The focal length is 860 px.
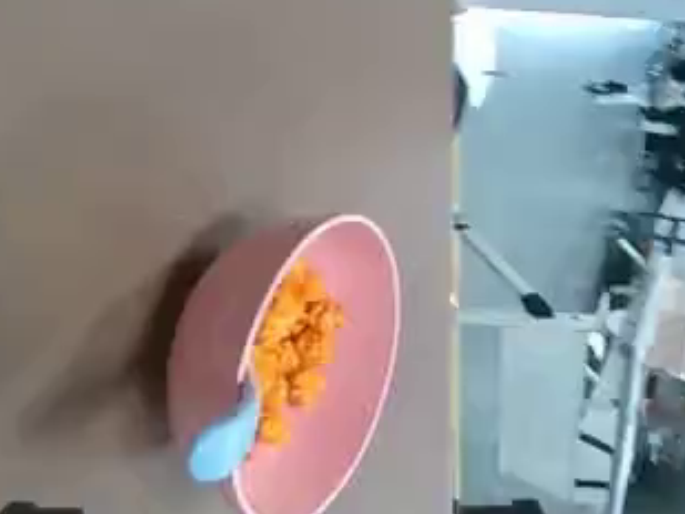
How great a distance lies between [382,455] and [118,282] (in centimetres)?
33.4

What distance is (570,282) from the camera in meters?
5.229

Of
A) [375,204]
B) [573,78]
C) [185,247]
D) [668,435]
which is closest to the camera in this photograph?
[185,247]

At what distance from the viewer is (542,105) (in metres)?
3.982

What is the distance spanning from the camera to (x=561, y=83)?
4245mm

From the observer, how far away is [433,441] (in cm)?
70.7

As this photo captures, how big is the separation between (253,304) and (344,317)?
11.4 cm

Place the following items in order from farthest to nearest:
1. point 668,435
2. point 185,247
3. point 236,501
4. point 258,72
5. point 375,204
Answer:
1. point 668,435
2. point 375,204
3. point 258,72
4. point 185,247
5. point 236,501

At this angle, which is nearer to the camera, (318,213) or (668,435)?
(318,213)

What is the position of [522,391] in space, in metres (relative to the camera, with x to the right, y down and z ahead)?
(0.554, 0.415, 2.667)

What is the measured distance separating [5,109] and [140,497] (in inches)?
6.90

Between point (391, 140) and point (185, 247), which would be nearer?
point (185, 247)

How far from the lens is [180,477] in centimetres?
37.7

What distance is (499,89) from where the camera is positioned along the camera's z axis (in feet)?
11.071

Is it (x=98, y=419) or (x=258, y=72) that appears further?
(x=258, y=72)

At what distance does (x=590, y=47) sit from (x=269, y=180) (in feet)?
14.877

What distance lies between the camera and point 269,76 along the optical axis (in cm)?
38.3

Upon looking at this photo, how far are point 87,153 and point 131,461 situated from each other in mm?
129

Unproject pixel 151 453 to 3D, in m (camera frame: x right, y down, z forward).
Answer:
(-0.079, 0.081, 0.355)

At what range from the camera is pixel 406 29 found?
1.663 ft

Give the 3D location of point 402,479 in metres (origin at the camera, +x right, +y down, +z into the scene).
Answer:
(0.045, 0.169, 0.653)

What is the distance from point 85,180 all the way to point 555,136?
421.2 centimetres

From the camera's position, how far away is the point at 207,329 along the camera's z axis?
316 millimetres
